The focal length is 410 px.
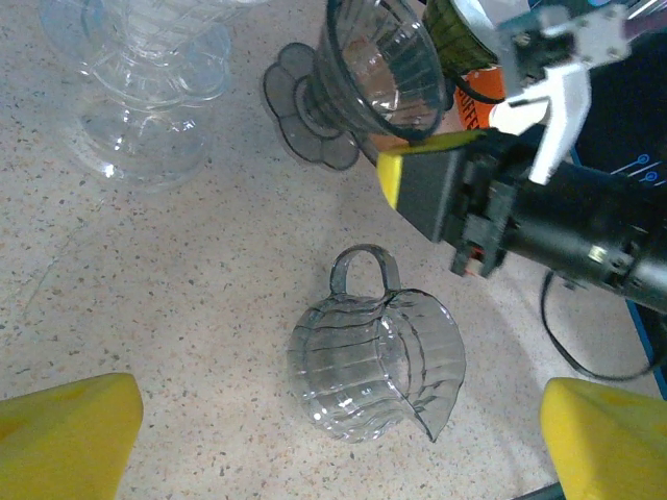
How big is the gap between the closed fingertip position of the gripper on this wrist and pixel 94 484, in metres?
0.05

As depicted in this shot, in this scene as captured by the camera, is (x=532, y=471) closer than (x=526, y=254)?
No

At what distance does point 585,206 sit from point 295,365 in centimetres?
20.2

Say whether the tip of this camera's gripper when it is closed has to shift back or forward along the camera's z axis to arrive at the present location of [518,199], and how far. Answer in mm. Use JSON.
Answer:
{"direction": "forward", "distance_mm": 117}

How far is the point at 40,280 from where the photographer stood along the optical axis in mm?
236

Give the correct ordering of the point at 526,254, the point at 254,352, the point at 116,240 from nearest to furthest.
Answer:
the point at 526,254, the point at 116,240, the point at 254,352

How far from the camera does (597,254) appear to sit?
0.19 m

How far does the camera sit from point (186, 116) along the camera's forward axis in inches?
13.11

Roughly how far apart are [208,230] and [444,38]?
9.45 inches

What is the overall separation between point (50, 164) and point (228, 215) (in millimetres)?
121

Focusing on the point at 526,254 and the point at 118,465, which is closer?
the point at 118,465

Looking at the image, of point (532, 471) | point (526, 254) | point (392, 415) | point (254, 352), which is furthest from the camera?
point (532, 471)

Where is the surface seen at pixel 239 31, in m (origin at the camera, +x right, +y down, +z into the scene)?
(-0.094, -0.218, 0.404)

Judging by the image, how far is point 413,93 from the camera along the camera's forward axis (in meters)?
0.29

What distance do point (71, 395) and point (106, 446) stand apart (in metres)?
0.01

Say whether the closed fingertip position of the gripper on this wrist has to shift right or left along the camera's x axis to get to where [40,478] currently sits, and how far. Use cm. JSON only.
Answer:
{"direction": "left", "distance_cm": 4.8}

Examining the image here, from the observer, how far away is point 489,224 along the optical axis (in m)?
0.20

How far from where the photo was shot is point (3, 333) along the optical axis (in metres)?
0.22

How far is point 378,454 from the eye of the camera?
1.040 feet

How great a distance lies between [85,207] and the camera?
0.867 feet

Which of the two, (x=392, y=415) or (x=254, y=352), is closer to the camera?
(x=392, y=415)

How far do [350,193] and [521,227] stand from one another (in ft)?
0.71

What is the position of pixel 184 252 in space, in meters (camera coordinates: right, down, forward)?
(-0.107, 0.002, 0.291)

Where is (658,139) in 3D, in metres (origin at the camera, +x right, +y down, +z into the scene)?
(0.583, -0.198, 0.721)

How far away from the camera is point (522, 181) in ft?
0.68

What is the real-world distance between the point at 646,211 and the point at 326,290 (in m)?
0.23

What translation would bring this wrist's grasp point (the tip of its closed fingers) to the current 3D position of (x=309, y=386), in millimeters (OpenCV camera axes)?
(-18, 60, 183)
